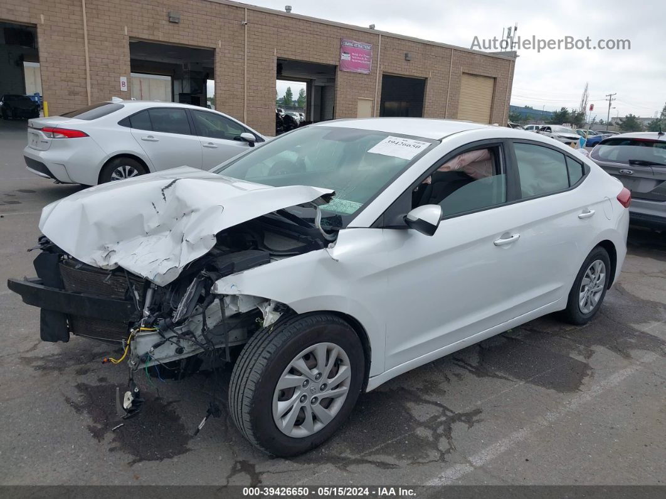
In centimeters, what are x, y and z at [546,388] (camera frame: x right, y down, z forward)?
(148, 96, 368)

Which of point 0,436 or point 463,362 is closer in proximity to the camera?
point 0,436

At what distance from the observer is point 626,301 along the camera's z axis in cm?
553

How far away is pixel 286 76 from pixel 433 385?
30151 millimetres

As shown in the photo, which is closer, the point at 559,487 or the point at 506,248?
the point at 559,487

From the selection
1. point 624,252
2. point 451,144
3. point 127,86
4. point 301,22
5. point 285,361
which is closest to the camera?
point 285,361

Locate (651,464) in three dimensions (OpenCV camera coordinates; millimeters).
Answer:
(1738, 1172, 2902)

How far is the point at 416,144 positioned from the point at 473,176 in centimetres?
47

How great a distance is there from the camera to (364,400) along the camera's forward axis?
3381mm

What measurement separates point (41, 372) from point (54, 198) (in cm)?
612

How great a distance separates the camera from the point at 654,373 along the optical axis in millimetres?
3988

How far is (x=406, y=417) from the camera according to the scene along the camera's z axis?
322cm

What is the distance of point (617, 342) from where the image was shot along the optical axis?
4.50 meters

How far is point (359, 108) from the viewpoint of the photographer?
78.6ft

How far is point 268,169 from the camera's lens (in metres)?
3.91

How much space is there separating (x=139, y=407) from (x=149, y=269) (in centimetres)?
71

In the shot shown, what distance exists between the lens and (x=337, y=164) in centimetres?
357

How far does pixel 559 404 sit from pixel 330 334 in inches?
69.9

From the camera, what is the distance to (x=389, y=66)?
24266mm

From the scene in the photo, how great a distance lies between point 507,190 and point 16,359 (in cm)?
357

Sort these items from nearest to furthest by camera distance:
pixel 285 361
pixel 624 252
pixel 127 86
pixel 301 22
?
1. pixel 285 361
2. pixel 624 252
3. pixel 127 86
4. pixel 301 22

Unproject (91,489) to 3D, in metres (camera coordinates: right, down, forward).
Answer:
(-1.14, 1.13, 2.50)

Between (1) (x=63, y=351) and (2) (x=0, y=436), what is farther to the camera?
(1) (x=63, y=351)
